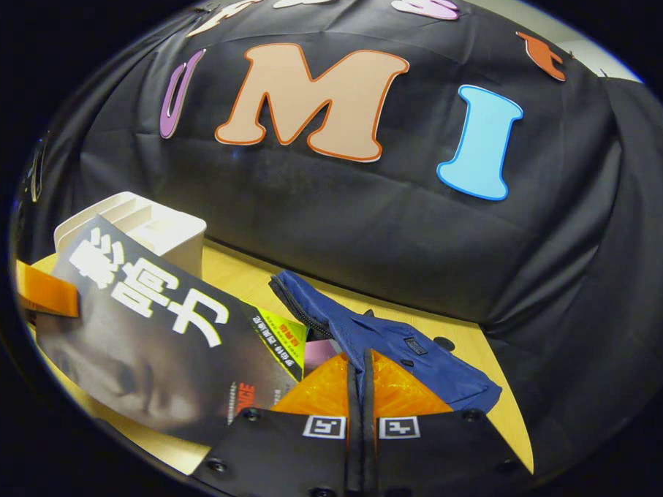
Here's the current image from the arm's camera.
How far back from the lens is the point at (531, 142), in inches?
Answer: 11.4 inches
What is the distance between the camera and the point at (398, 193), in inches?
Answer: 17.5 inches
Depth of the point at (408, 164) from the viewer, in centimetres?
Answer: 41.3 centimetres
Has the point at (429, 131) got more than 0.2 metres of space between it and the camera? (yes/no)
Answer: yes
